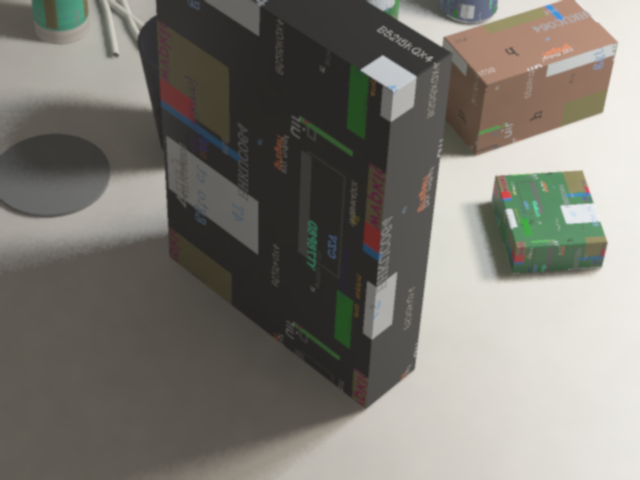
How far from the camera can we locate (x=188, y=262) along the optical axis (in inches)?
46.24

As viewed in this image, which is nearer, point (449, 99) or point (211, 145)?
point (211, 145)

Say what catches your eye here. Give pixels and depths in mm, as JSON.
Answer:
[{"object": "box", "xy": [548, 222], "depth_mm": 1192}]

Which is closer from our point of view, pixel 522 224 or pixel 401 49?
pixel 401 49

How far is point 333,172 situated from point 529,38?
0.360m

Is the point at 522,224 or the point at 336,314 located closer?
the point at 336,314

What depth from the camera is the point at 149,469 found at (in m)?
1.056

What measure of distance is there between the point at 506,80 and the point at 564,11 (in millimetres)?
103

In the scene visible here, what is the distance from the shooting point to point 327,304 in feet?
3.477

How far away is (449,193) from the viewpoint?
1.252m

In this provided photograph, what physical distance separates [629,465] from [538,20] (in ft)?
1.314

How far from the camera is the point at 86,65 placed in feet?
4.424

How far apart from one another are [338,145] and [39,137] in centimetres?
40.4

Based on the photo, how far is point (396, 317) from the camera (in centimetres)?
105.2

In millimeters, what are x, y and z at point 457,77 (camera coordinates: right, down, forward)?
(112, -132, 1268)

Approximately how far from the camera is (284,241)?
1.058 m

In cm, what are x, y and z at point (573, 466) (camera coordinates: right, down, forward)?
(17.4, 15.5, 106.9)

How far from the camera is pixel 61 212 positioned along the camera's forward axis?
121.7cm
